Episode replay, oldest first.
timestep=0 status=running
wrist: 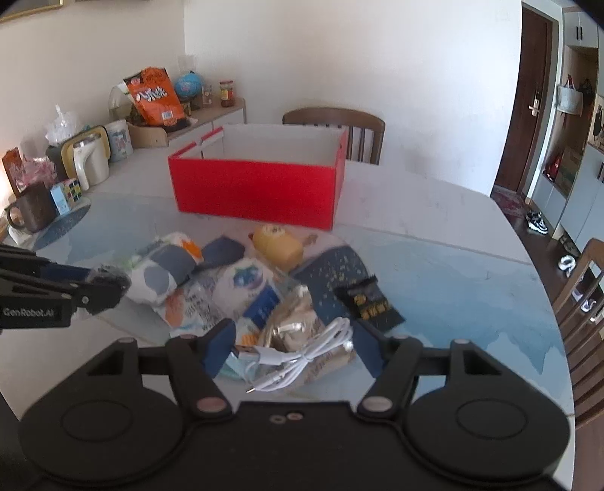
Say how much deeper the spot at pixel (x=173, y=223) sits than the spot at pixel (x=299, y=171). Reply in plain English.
Around 81 mm deeper.
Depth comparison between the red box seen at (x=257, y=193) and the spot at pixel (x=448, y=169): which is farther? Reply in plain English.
The farther one is the spot at pixel (x=448, y=169).
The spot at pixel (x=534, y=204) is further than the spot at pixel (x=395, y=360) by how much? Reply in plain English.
Around 2009 mm, I think.
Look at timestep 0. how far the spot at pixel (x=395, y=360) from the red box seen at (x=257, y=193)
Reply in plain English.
Estimated: 375 mm.
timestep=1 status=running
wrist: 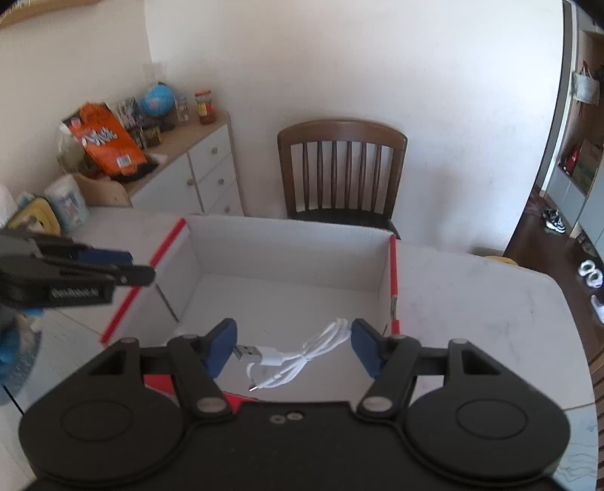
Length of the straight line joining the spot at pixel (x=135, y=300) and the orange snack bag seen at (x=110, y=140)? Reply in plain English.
Somewhere around 503 mm.
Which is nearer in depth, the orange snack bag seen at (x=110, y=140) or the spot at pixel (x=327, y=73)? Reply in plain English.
The closer one is the orange snack bag seen at (x=110, y=140).
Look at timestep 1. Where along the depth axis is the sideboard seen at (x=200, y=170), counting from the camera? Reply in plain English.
I'd say 899 mm.
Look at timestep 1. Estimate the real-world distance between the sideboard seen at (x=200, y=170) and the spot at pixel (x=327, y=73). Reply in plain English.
557 mm or so.
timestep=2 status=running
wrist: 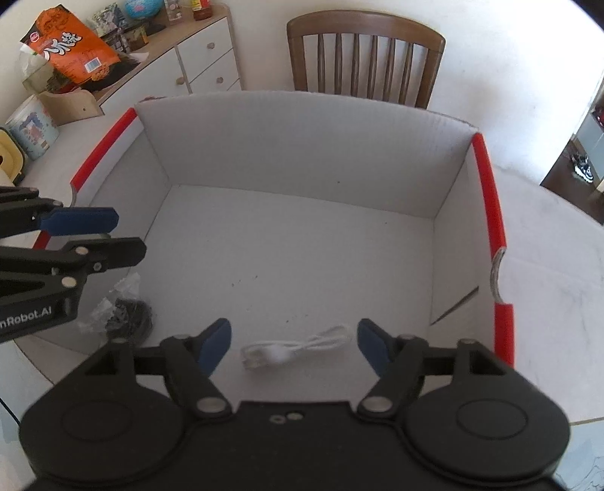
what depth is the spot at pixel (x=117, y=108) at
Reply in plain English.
Around 447 mm.
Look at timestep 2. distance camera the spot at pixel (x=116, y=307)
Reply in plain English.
Looks like 179 mm.
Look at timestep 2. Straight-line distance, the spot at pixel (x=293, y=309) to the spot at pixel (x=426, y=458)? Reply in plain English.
I'd say 175 mm.
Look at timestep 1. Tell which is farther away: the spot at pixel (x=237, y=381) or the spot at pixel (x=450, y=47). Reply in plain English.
The spot at pixel (x=450, y=47), by depth.
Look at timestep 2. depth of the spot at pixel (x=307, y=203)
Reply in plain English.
I'd say 254 mm.
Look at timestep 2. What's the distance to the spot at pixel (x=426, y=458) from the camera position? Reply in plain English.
39 mm.
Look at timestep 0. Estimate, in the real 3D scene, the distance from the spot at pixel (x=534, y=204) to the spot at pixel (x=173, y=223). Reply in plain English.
It's about 3181 mm.
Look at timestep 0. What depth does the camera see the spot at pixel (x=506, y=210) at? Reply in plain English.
Somewhere near 2065 mm.
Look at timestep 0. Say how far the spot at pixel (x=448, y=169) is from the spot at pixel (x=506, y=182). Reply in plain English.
I get 1987 mm.
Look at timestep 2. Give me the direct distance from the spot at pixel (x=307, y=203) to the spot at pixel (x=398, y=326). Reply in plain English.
Somewhere around 134 mm.
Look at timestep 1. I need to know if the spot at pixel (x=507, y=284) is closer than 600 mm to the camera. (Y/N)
Y.
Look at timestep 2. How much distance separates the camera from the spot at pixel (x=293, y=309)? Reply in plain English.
Maybe 212 mm.
